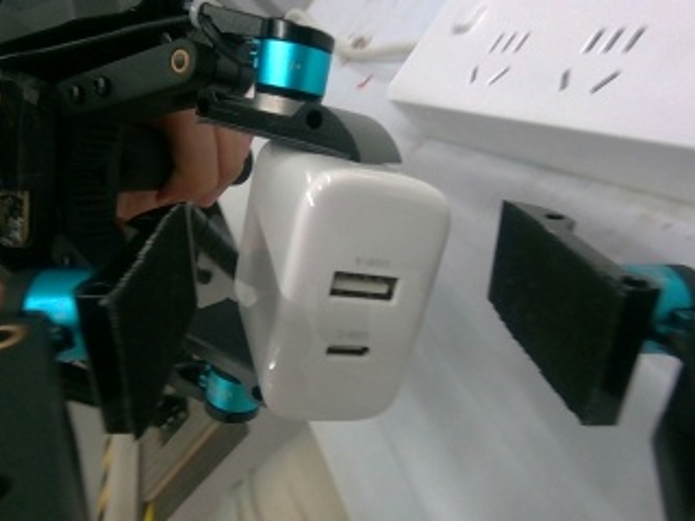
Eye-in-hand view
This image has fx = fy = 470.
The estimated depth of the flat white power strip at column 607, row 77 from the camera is 14 cm.
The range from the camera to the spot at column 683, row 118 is 12 cm.
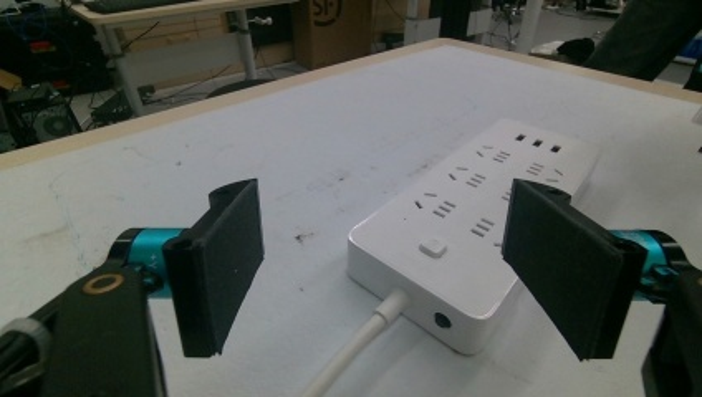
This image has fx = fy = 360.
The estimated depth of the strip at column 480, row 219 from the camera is 21 cm.
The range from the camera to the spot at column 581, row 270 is 8 cm.
